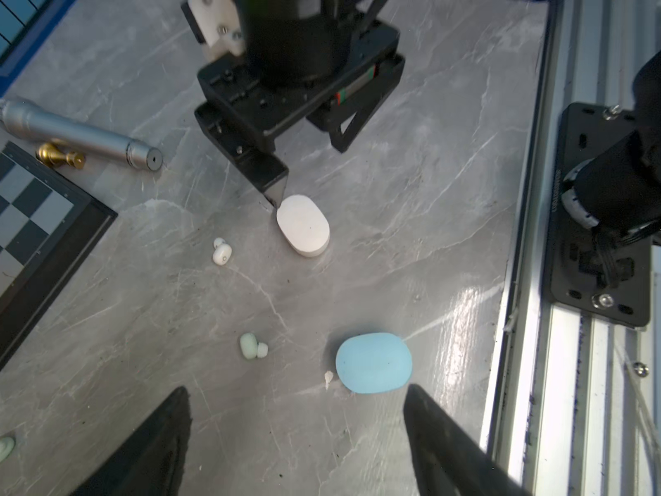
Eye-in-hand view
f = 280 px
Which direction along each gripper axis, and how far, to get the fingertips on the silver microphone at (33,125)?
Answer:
Shift 12.6in to the left, 2.2in up and 12.2in forward.
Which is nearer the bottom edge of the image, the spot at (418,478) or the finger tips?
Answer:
The spot at (418,478) is nearer the bottom of the image than the finger tips.
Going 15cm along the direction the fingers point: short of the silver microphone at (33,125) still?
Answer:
Yes.
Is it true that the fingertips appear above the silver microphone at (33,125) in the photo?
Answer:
No.
